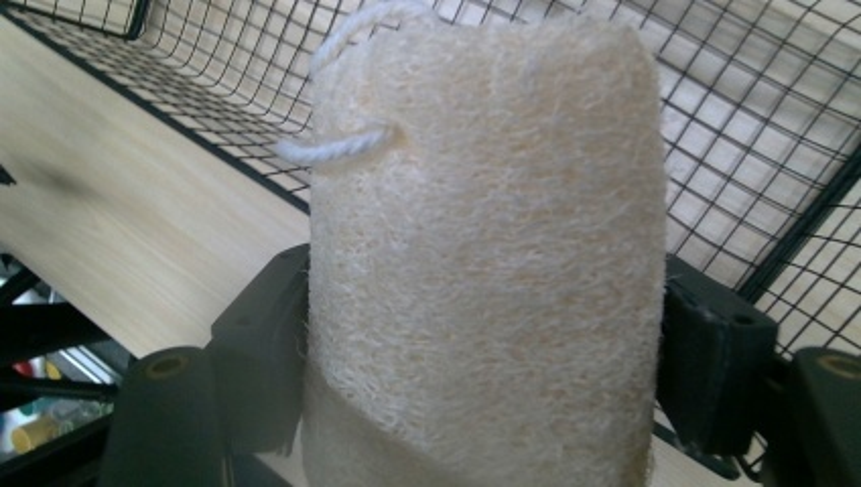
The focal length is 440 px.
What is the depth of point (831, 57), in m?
0.166
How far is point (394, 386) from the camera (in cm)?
6.6
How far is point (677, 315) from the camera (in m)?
0.077
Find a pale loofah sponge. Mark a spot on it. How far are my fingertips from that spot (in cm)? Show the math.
Where the fingertips would meet: at (464, 268), depth ≈ 11.2 cm
Pale loofah sponge: at (488, 222), depth ≈ 6.1 cm
Ahead = object depth - fingertip depth = 6.1 - 11.2 = -5.1 cm
Right of the fingertips ≈ -0.1 cm
Down from the fingertips ≈ -0.9 cm
Total distance = √(ahead² + right² + down²) = √((-5.1)² + (-0.1)² + (-0.9)²) = 5.2 cm
